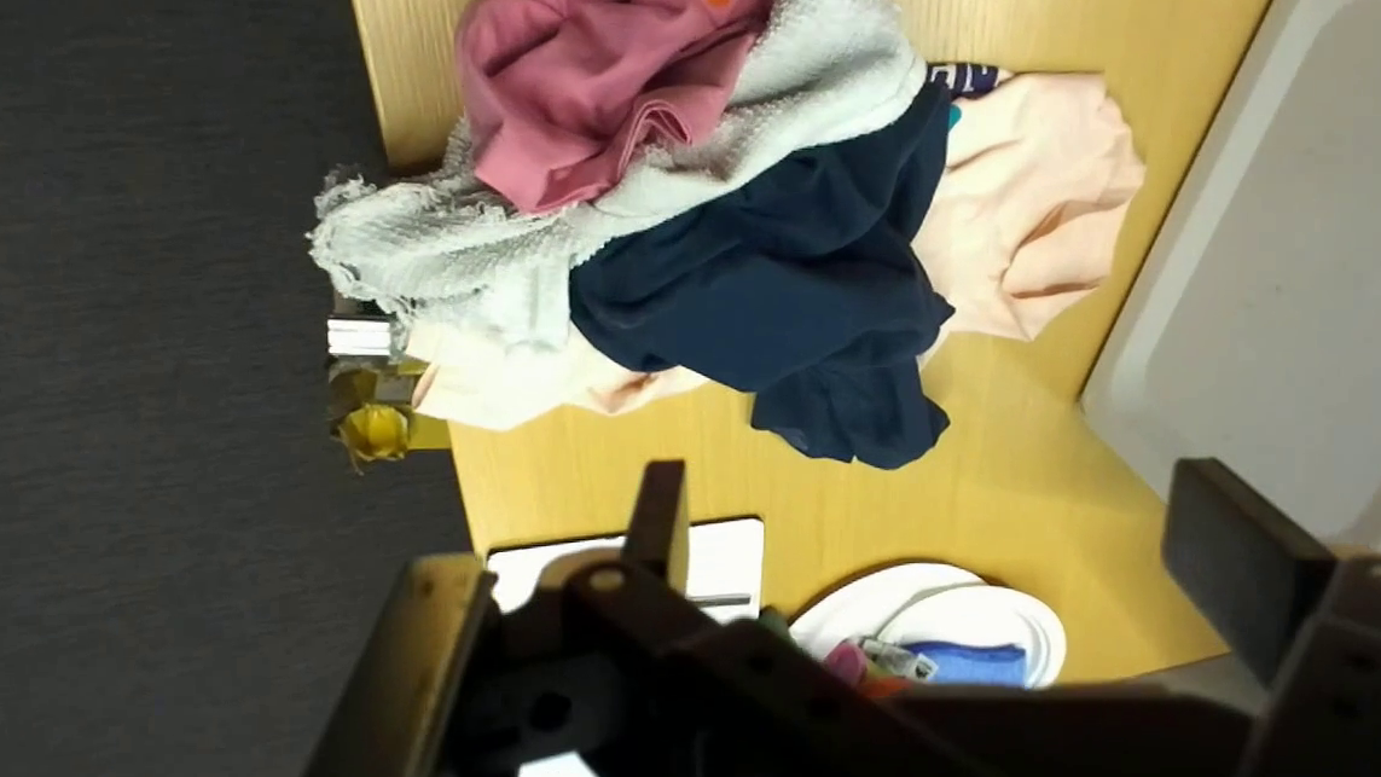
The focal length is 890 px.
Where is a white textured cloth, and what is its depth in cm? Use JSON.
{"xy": [427, 249], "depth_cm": 43.8}
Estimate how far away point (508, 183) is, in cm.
40.6
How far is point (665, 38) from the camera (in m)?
0.42
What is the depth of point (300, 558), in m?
1.48
